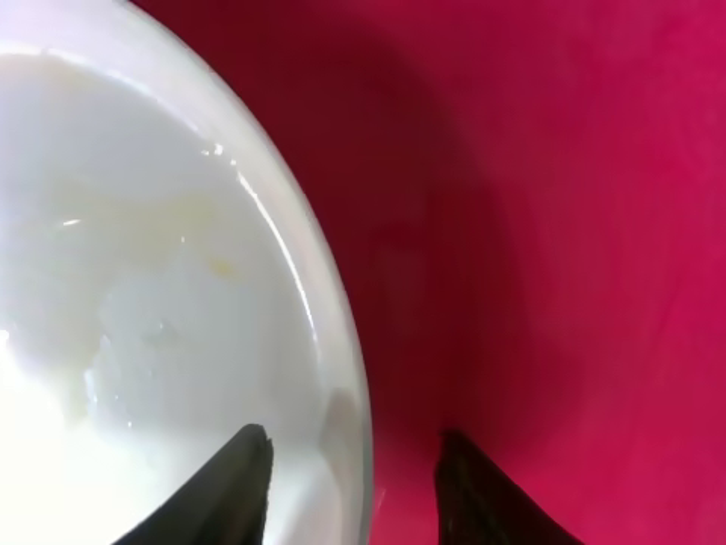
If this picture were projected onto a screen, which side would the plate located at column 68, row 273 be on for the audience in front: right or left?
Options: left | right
left
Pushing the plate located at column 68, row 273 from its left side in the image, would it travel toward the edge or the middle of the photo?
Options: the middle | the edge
the middle
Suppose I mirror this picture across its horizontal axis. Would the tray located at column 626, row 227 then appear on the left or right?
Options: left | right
right
